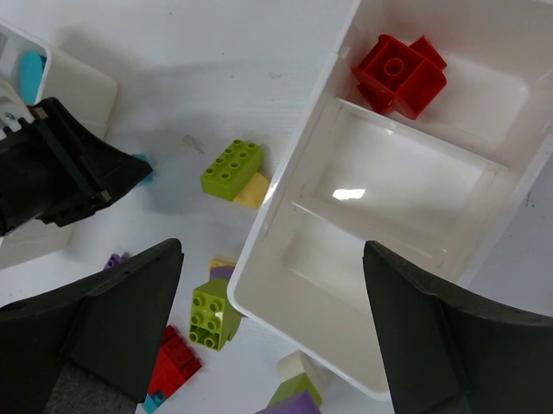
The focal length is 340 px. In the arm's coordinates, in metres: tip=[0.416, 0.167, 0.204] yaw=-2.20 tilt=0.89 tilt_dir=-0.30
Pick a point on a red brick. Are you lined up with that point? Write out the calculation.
Red brick: at (399, 72)
Going straight down, the gripper lands at: (335, 222)
Offset right in the image ≈ 0.046 m
Offset up in the image ≈ 0.108 m
Image right, in the arm's axes = (cos(yaw), sin(yaw)) = (cos(-2.20), sin(-2.20)) = (-0.589, -0.808)
Image up, in the arm's axes = (-sin(yaw), cos(yaw)) = (0.808, -0.589)
Move = offset right × image right + offset up × image up = 0.046 × (-0.589, -0.808) + 0.108 × (0.808, -0.589) = (0.060, -0.101) m
Goal = tip + move = (0.416, 0.167) + (0.060, -0.101) = (0.476, 0.066) m
Length of the move = √(0.060² + (-0.101)²) = 0.117 m
Lined up (within 0.02 m)? 0.117 ≥ 0.02, so no
